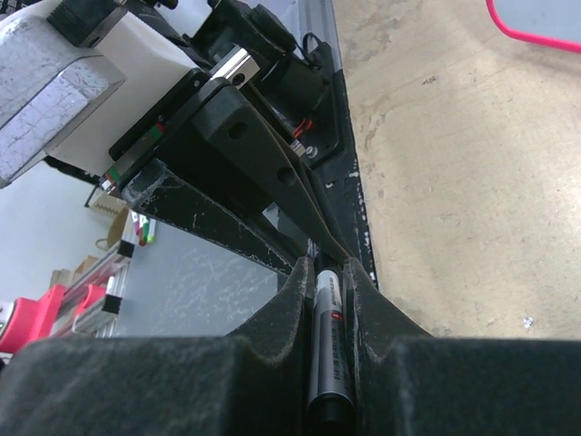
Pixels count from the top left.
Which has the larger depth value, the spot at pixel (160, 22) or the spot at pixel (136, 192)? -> The spot at pixel (160, 22).
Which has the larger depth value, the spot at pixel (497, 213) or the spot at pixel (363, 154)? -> The spot at pixel (363, 154).
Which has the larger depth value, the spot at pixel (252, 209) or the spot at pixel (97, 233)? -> The spot at pixel (97, 233).
